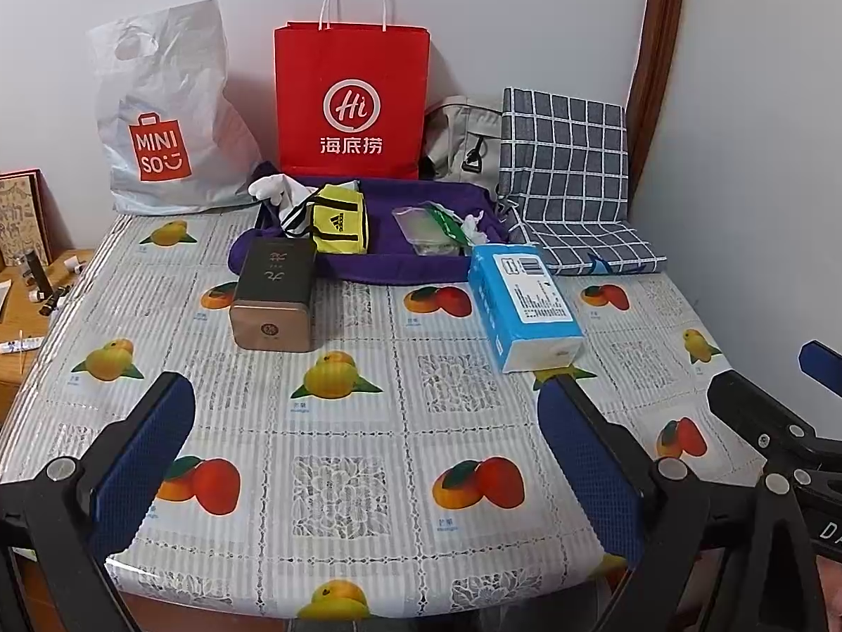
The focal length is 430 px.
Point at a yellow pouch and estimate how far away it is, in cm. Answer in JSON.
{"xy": [340, 229], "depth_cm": 56.9}
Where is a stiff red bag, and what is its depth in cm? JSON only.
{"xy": [352, 86], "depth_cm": 60.9}
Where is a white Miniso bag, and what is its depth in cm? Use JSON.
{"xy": [180, 149], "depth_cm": 55.1}
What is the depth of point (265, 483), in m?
0.324
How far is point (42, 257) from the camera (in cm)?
77.1
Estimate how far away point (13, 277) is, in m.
0.735
